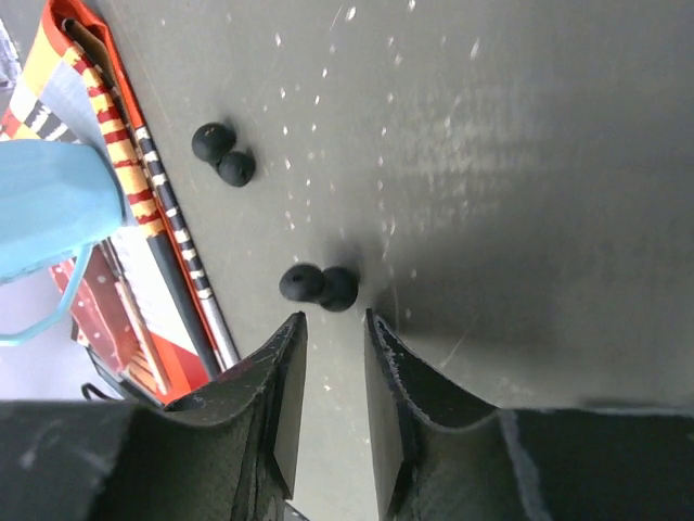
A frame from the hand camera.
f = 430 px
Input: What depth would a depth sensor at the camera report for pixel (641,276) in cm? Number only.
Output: 8.5
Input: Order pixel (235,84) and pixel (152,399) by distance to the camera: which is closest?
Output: pixel (235,84)
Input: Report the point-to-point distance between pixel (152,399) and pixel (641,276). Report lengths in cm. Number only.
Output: 53.1
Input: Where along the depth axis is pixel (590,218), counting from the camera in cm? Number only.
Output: 8.7
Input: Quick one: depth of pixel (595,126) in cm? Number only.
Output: 8.0
